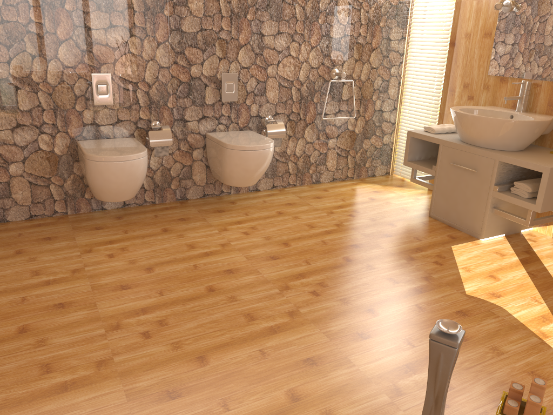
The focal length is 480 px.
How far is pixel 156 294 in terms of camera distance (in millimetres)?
2316

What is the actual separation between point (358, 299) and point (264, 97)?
1.89 meters

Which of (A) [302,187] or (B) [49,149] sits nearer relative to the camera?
(B) [49,149]

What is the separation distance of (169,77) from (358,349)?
7.33 feet

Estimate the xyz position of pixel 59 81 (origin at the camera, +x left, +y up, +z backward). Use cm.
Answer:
(134, 78, -296)

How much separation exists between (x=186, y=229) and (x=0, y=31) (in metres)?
1.56

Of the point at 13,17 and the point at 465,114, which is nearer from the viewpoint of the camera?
the point at 13,17

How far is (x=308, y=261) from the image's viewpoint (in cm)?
271

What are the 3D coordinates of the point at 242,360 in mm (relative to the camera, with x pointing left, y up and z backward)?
(134, -597, -1874)

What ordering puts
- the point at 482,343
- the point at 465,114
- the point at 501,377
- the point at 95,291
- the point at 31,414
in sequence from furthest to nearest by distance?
the point at 465,114
the point at 95,291
the point at 482,343
the point at 501,377
the point at 31,414

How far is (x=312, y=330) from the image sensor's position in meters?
2.08

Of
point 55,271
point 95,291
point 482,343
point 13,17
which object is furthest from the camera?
point 13,17

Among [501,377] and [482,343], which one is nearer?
[501,377]

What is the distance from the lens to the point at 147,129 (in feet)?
10.8

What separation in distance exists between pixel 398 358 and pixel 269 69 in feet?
7.88

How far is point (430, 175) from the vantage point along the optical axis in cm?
371

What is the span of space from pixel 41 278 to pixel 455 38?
10.8 ft

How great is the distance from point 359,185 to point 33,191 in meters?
2.53

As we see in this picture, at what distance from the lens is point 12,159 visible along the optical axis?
2976 millimetres

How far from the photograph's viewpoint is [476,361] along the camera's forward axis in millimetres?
1915

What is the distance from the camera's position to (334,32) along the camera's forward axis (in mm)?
3747

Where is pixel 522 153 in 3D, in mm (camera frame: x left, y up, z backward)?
(-1517, 335, -2954)

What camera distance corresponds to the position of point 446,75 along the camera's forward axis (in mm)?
3797
